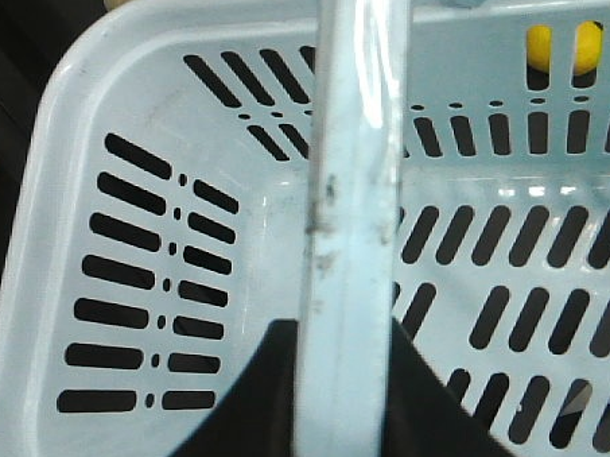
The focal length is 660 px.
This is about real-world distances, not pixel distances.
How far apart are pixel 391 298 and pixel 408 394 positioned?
1.3 centimetres

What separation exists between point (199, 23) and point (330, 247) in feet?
0.618

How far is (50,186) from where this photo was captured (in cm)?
24.5

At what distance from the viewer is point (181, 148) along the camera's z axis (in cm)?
30.3

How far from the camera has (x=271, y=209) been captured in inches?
14.54

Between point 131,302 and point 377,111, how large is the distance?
0.226 metres

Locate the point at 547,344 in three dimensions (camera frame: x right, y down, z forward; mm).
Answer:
(119, 57, 326)

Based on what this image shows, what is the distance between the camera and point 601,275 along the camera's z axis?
32.5 cm

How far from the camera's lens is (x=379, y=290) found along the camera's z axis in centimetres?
9.0

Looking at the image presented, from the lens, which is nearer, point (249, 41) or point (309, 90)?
point (249, 41)

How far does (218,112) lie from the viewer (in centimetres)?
30.7

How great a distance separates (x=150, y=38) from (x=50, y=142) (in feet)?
0.177

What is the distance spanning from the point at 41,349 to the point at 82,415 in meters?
0.038

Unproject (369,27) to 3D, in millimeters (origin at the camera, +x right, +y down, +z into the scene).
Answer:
(9, -28, 92)

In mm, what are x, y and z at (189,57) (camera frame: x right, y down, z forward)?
(-48, -71, 275)

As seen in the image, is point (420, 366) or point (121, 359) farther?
point (121, 359)

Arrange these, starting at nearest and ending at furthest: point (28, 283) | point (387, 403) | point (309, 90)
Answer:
point (387, 403) → point (28, 283) → point (309, 90)

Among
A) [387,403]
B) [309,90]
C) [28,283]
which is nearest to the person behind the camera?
[387,403]

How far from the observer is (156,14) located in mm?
248

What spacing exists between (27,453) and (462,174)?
0.773ft

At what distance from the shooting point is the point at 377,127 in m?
0.091

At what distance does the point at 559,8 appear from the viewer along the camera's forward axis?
0.687 feet

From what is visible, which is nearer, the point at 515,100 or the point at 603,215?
the point at 515,100
